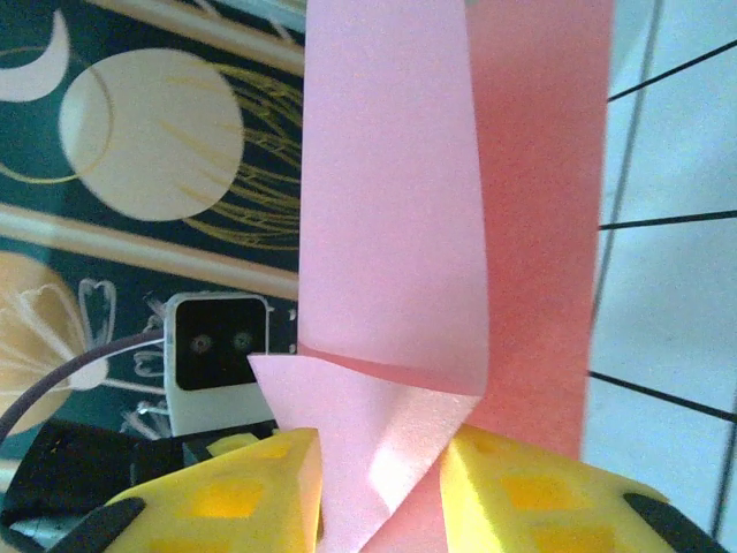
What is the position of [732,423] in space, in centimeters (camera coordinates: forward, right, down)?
(21.0, 17.0, 6.6)

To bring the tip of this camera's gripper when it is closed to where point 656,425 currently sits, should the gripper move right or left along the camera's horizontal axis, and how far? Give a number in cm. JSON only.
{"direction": "right", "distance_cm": 15.5}

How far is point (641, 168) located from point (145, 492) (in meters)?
0.329

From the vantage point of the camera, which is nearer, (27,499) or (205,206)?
(27,499)

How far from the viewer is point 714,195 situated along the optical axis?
0.243 metres

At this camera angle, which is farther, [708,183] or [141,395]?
[141,395]

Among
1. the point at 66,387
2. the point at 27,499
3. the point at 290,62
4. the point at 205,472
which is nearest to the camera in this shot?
the point at 205,472

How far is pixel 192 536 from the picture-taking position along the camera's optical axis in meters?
0.058

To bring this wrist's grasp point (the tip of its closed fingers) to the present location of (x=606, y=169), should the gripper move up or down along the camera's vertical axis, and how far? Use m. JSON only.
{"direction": "up", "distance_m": 0.115}

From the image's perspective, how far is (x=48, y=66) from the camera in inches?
24.37

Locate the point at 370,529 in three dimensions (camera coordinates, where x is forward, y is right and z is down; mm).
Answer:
(112, 1, 61)

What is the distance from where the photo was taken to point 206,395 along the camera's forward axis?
0.680ft

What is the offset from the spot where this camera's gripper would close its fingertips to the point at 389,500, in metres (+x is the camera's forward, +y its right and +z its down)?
(0.010, 0.003, 0.015)

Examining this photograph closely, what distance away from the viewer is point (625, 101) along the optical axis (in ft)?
1.057

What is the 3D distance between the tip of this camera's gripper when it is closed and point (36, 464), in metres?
0.212

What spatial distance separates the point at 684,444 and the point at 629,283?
98 millimetres

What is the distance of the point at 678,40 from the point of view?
28.8 cm

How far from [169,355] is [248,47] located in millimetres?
629

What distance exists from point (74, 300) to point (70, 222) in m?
0.109

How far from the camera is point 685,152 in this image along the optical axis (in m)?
0.266

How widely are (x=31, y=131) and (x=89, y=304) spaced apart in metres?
0.248

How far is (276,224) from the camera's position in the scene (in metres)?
0.709

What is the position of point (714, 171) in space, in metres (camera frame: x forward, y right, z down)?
(0.246, 0.189, -0.060)

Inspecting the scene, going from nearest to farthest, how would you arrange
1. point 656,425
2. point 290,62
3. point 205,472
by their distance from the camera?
point 205,472 < point 656,425 < point 290,62

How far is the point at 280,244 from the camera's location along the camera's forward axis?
2.336ft

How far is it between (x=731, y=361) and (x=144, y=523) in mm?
257
